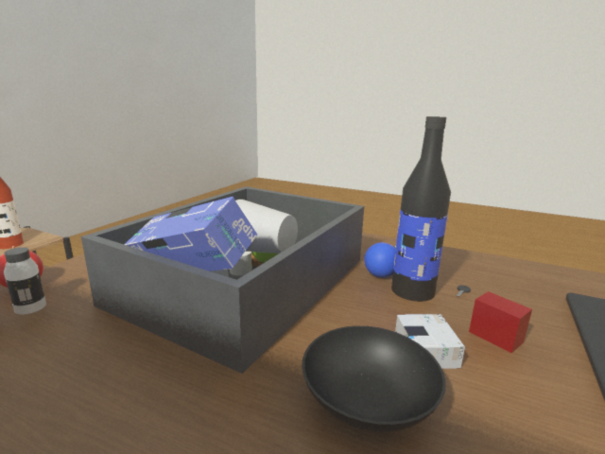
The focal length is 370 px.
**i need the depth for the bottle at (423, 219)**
59.0 centimeters

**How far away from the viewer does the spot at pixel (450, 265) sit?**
77.9 centimeters

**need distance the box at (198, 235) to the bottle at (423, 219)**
34.6 centimeters

